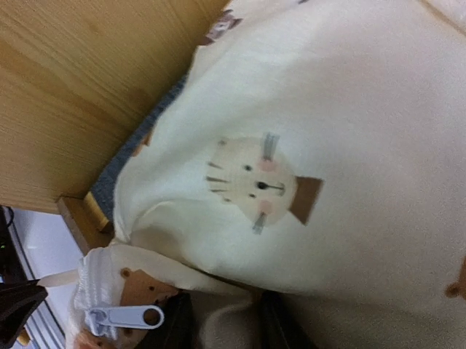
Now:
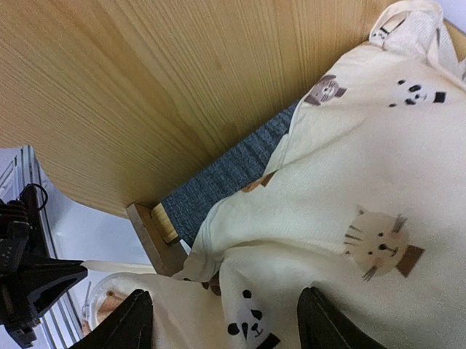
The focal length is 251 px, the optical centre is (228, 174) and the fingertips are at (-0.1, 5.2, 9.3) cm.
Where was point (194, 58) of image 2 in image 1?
[64, 27]
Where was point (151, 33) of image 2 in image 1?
[8, 14]
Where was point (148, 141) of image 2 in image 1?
[47, 125]
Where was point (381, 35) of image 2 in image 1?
out of view
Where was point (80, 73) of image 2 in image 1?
out of view
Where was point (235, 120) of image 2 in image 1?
[140, 84]
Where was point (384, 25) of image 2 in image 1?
out of view
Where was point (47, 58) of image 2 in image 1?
out of view
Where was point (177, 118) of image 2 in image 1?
[68, 93]
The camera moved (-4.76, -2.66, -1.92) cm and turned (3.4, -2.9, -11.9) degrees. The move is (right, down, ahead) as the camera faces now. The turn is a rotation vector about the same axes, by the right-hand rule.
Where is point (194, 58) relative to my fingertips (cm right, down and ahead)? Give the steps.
In image 1: (64, 27)
Lens distortion: too large to triangulate
Estimated depth ≈ 12.6 cm
Right of the camera ≈ -1.8 cm
Down from the camera ≈ -6.4 cm
From the fingertips = (right, down, depth) - fingertips = (-1.8, -6.4, 12.6) - (-0.1, 5.2, 9.3) = (-1.7, -11.6, 3.3) cm
Between the fingers? no
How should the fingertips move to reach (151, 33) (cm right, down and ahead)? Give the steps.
In image 1: (8, 14)
Lens distortion: too large to triangulate
Estimated depth ≈ 10.0 cm
Right of the camera ≈ -3.5 cm
Down from the camera ≈ -6.6 cm
From the fingertips = (right, down, depth) - fingertips = (-3.5, -6.6, 10.0) - (-0.1, 5.2, 9.3) = (-3.4, -11.8, 0.7) cm
Between the fingers? no
